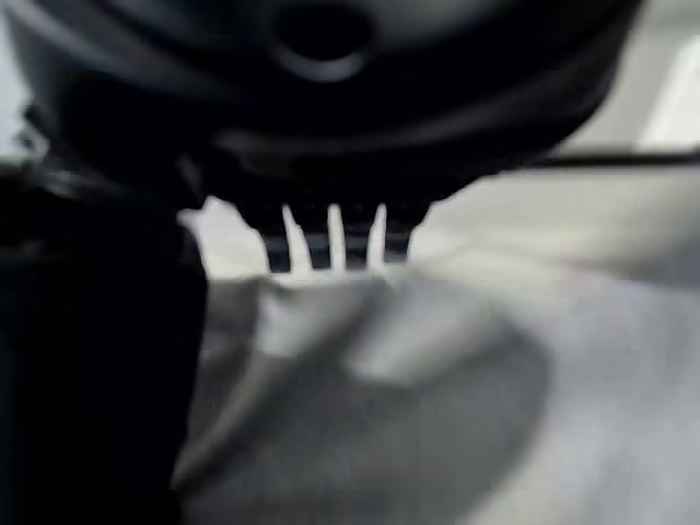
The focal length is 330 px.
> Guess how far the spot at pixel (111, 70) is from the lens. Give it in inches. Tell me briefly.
The distance between the lens and the spot at pixel (111, 70) is 1.8 in.
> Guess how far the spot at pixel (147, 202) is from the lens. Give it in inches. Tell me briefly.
The distance between the lens and the spot at pixel (147, 202) is 2.7 in.
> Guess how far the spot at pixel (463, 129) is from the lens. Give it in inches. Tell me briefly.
The distance between the lens and the spot at pixel (463, 129) is 2.1 in.
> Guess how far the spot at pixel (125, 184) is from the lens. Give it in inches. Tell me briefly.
The distance between the lens and the spot at pixel (125, 184) is 2.5 in.
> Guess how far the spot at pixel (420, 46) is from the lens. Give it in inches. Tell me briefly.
The distance between the lens and the spot at pixel (420, 46) is 1.8 in.
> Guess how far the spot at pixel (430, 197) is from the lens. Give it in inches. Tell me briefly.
The distance between the lens and the spot at pixel (430, 197) is 2.7 in.
